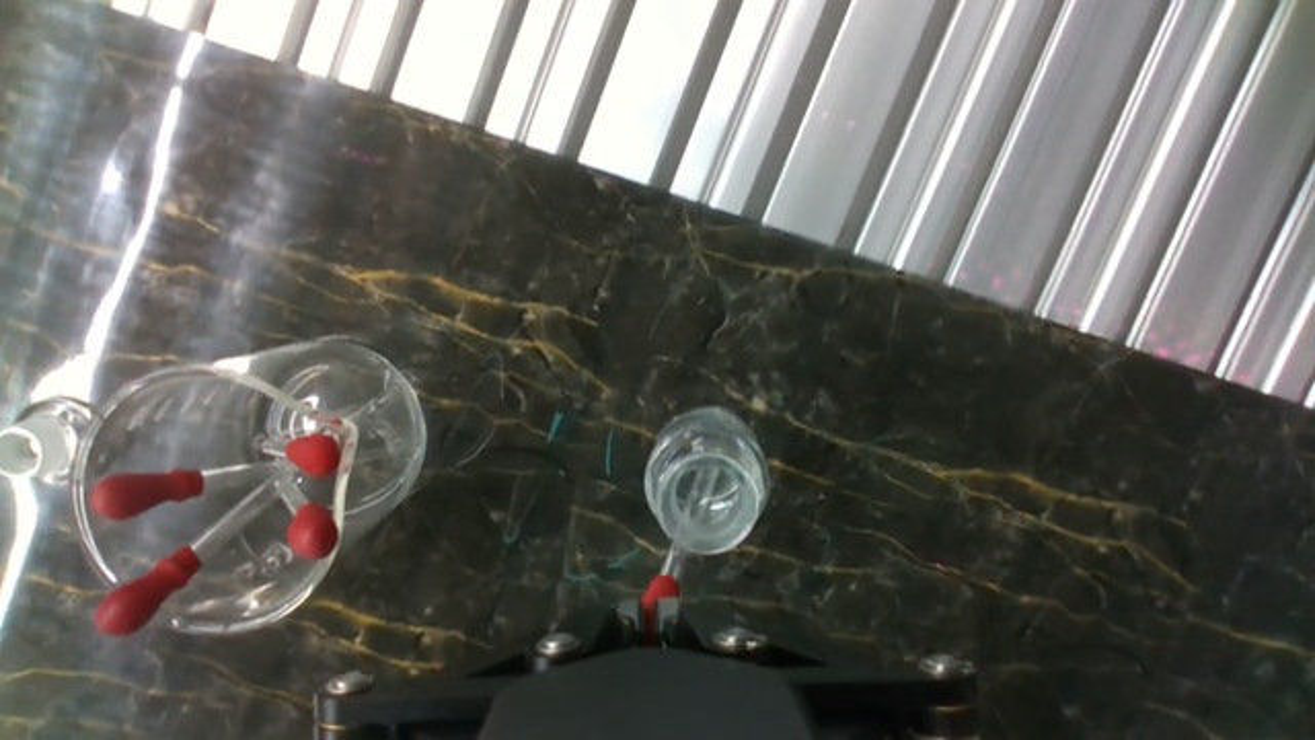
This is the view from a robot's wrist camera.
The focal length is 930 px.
Width across the small vial located at (705, 475), please.
0.044 meters
Depth comparison between the red bulb located at (313, 531) and the small vial located at (705, 475): which is farther?
The small vial
